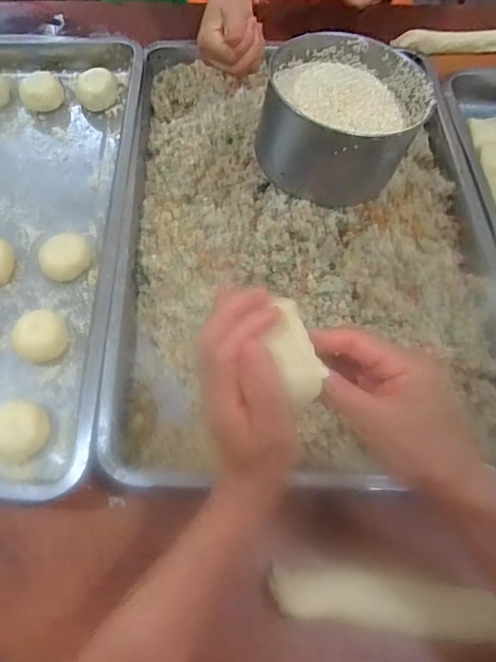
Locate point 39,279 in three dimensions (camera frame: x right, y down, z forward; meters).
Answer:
(-0.231, -0.057, 0.508)

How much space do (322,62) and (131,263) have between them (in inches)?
10.36

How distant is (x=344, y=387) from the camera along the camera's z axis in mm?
287

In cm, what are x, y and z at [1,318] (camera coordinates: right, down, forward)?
(-26.4, -1.4, 48.6)

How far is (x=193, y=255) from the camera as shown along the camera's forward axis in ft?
1.579

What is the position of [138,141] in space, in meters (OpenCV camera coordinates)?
(-0.132, -0.226, 0.567)

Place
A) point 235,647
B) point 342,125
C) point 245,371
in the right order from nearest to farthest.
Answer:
point 245,371, point 235,647, point 342,125

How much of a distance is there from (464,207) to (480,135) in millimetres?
141

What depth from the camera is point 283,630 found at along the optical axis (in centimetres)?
40.2

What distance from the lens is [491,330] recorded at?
50.8 cm

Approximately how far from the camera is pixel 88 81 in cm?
61.4

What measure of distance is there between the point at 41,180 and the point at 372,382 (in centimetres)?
49.3

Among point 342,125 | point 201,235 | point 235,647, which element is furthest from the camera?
point 201,235

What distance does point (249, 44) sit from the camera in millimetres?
542

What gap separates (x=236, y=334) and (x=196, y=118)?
16.47 inches

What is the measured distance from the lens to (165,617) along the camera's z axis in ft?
0.972

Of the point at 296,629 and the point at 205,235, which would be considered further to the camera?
the point at 205,235

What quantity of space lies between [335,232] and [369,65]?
0.159 metres

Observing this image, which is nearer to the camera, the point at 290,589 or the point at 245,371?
the point at 245,371

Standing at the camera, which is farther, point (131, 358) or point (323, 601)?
point (131, 358)

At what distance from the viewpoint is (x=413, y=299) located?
47.4 cm

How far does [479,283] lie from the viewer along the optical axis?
1.696 feet

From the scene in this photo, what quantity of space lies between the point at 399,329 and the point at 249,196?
0.188m
